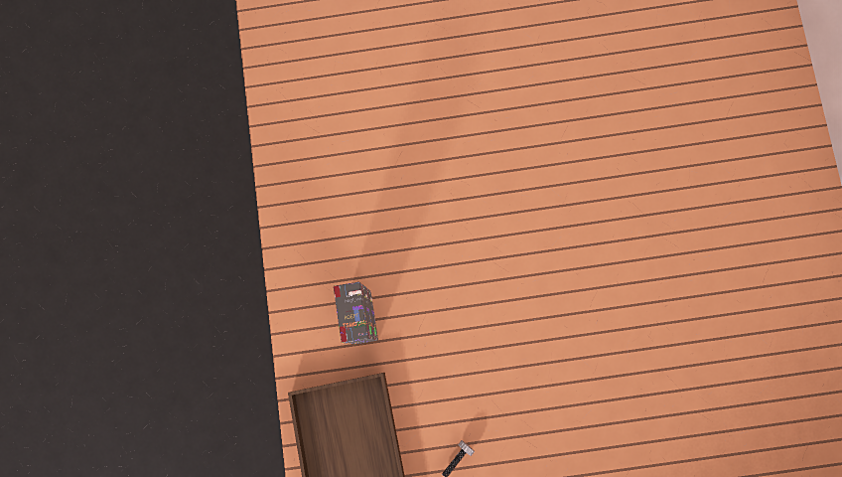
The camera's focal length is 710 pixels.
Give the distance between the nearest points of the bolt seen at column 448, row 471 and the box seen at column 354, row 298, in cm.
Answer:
18.0 cm
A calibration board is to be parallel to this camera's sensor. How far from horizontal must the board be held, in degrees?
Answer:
9°
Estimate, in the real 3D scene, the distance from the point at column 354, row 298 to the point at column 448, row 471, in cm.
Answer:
28.5 cm
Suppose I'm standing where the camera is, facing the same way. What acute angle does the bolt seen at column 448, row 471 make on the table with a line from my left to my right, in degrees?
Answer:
51°
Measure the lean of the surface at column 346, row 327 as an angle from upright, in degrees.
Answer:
90°
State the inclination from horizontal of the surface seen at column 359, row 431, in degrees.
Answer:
0°
